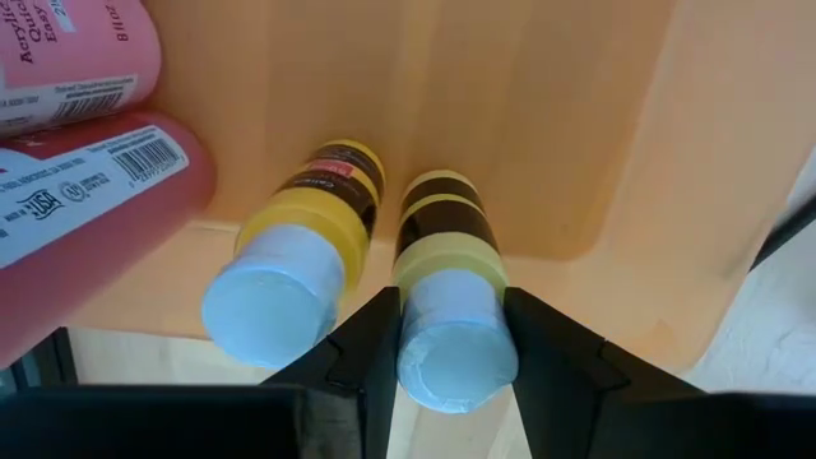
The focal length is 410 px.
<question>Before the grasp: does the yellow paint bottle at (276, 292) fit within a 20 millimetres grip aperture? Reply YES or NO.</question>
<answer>NO</answer>
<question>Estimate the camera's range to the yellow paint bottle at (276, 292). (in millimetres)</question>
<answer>Close to 80 millimetres.</answer>
